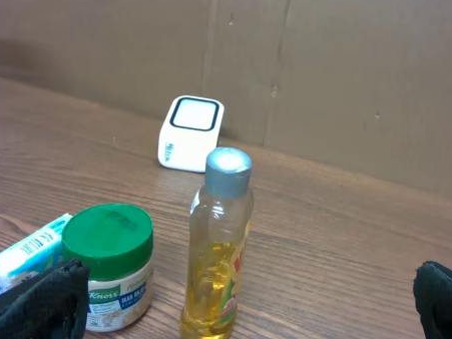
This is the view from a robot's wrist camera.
The gap between the jaw tips and the bottle at (223, 202) is about 12cm.
